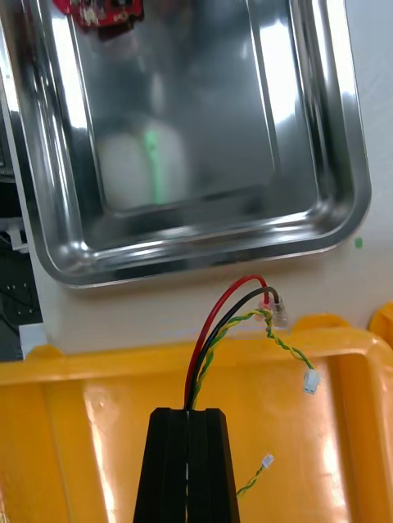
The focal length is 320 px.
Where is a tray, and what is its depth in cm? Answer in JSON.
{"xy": [344, 204], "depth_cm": 22.9}
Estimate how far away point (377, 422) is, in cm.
19.2
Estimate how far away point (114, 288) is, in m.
0.290
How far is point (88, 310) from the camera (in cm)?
29.7
